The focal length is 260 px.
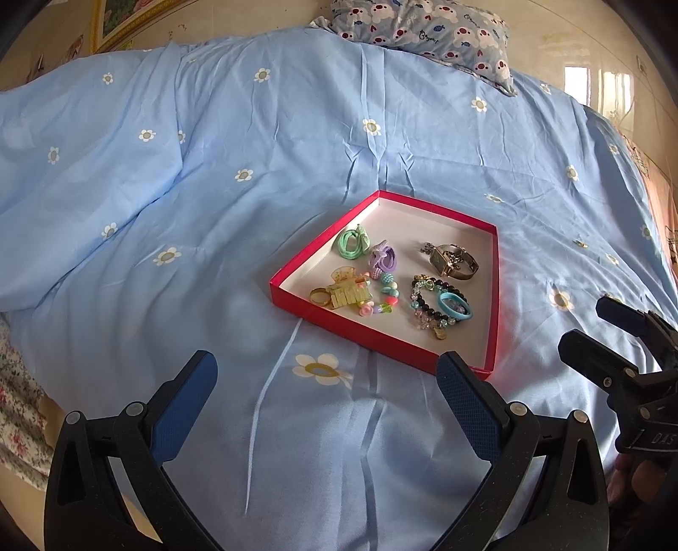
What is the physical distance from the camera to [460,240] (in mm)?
354

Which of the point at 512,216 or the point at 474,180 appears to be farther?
the point at 474,180

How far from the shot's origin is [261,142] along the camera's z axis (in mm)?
578

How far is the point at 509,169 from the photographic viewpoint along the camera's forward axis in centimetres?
49.2

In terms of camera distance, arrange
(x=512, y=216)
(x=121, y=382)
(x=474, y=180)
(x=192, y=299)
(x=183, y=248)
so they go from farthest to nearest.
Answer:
(x=474, y=180)
(x=512, y=216)
(x=183, y=248)
(x=192, y=299)
(x=121, y=382)

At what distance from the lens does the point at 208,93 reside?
55.1 centimetres

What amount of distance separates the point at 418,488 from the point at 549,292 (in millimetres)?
301

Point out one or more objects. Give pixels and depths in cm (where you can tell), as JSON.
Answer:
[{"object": "shallow red tray", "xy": [293, 299], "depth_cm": 22.9}, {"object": "patterned pillow", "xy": [428, 31]}, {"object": "dark bead bracelet", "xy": [436, 303]}, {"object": "floral cloth", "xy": [16, 402]}, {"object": "watch", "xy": [453, 260], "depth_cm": 30.6}, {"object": "pastel bead bracelet", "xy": [391, 299]}]

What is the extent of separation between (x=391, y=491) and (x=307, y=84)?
2.382ft

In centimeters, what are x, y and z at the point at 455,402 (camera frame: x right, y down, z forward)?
(5.0, 4.8, 8.4)

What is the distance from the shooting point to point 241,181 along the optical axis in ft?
1.825

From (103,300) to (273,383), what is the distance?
1.026ft

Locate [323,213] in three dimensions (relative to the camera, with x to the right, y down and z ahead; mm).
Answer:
(-6, -103, 403)

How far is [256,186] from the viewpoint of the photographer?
1.719 feet

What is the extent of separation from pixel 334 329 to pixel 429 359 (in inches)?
3.30

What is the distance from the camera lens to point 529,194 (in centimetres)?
46.6

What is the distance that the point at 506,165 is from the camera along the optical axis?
1.621 ft
